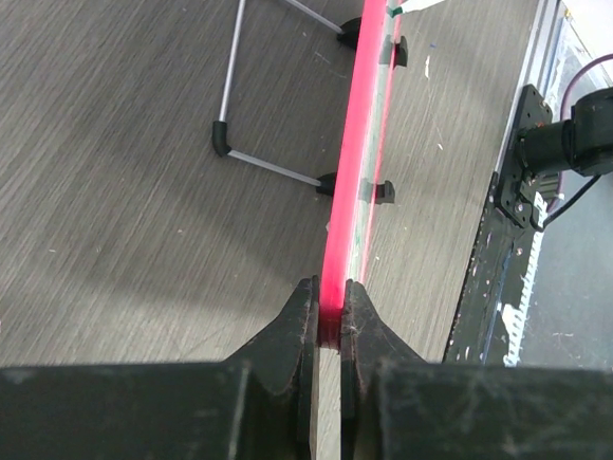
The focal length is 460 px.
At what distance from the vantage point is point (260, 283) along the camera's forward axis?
35.7 centimetres

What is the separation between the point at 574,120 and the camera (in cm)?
51.8

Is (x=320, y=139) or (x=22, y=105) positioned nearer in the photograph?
(x=22, y=105)

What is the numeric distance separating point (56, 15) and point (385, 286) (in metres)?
0.328

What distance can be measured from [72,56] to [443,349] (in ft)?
1.359

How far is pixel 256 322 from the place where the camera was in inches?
13.85

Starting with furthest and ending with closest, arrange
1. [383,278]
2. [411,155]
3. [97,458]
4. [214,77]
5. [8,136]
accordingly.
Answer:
[411,155]
[383,278]
[214,77]
[8,136]
[97,458]

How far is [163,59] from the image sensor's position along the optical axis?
32.9 cm

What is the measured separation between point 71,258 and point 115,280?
29 mm

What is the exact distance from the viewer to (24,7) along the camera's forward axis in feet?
0.930

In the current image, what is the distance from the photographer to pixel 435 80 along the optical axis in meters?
0.504

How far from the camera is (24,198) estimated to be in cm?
27.4

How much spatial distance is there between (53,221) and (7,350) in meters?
0.076

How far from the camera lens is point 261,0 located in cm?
38.0

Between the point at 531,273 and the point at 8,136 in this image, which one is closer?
the point at 8,136

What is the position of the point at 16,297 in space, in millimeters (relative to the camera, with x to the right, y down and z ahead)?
(-164, 39, 268)

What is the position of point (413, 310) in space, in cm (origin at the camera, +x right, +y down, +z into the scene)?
(10.8, 8.1, 45.1)

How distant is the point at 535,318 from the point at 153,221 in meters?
0.496

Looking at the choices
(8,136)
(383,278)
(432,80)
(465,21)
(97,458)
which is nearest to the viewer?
(97,458)

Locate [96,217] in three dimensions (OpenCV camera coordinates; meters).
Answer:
(-0.131, -0.008, 0.296)

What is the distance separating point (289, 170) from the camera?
0.380 m

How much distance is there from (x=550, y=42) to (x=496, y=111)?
21.0 cm
